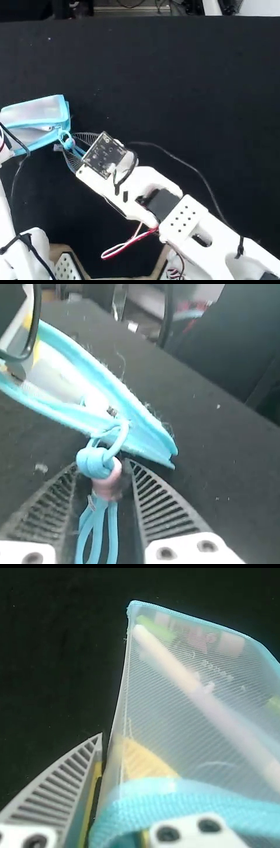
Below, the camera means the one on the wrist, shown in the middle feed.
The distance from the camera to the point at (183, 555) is 3 inches.
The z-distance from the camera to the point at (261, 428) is 16 inches.
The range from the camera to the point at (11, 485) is 10 inches.
